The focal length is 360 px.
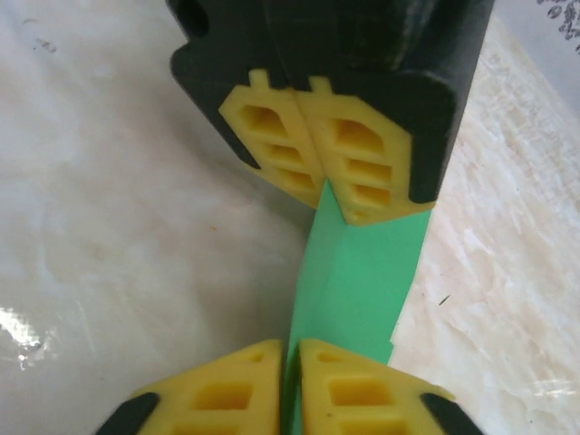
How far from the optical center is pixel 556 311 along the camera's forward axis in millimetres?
230

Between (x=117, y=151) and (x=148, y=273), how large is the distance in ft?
0.13

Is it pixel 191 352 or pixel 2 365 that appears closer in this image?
pixel 2 365

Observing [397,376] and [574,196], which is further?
[574,196]

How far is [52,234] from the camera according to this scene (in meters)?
0.09

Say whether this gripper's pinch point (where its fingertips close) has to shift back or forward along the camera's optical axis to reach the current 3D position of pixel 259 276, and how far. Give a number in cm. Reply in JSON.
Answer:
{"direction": "forward", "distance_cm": 2.6}

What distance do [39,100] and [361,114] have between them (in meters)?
0.10

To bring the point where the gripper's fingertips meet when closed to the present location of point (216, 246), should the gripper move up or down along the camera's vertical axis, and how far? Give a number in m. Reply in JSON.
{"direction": "up", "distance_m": 0.027}

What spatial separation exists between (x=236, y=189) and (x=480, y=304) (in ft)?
0.47

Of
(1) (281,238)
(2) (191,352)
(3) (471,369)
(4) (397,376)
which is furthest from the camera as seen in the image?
(3) (471,369)

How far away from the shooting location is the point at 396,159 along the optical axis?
0.08 meters

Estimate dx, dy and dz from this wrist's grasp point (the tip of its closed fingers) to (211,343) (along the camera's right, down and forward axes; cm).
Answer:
(-2.3, 0.0, 0.9)

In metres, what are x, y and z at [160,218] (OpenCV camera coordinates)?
(-0.040, -0.001, 0.109)

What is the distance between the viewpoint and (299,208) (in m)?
0.14

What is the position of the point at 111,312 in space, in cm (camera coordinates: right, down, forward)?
(-4.6, 2.3, 9.2)

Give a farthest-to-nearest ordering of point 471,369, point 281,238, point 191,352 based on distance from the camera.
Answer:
point 471,369 → point 281,238 → point 191,352

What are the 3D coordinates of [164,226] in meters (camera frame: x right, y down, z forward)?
(-0.038, 0.001, 0.109)

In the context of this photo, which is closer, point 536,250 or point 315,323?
point 315,323

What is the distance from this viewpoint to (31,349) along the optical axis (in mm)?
80

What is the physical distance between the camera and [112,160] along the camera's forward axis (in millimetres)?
108

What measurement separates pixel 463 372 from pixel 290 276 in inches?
3.74

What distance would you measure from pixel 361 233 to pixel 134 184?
2.86 inches

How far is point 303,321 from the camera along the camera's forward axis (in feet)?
0.32

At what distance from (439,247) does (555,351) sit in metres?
0.10

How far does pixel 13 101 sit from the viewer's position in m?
0.10

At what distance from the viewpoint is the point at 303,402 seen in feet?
0.21

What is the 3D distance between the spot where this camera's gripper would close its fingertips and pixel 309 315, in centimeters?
1.3
